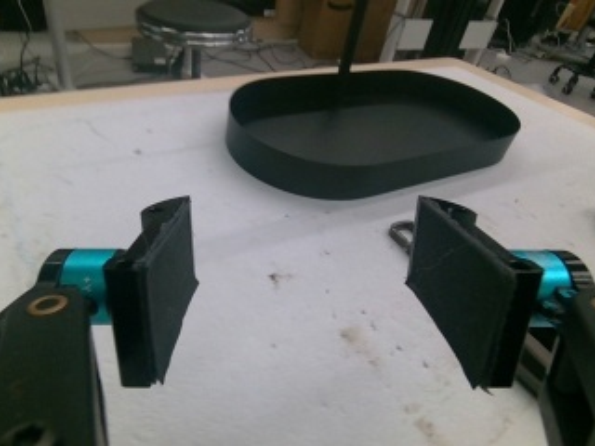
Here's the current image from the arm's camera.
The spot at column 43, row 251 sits 211mm from the camera.
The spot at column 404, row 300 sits 233mm from the camera.
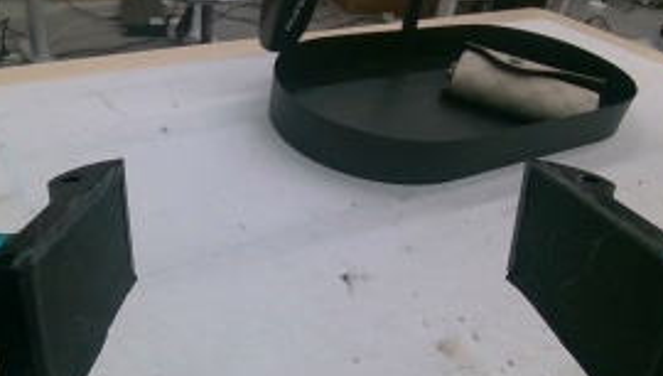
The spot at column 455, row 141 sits 309mm from the camera.
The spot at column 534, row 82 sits 403mm from the camera.
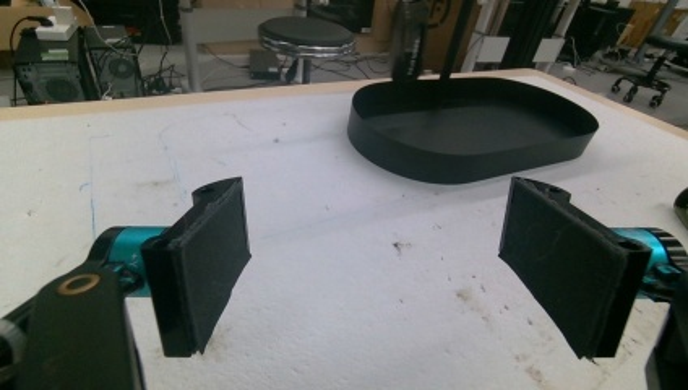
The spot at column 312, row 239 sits 232mm from the camera.
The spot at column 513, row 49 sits 1361mm from the camera.
